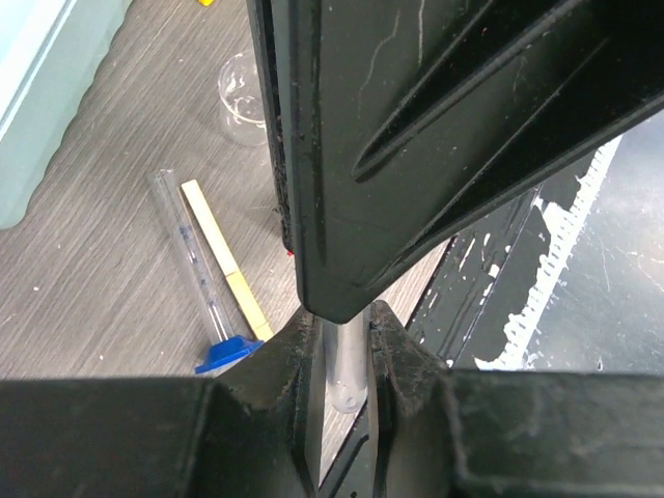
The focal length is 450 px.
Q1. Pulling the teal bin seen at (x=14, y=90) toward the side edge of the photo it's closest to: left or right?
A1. Left

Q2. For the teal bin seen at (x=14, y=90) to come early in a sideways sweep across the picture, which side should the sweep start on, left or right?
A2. Left

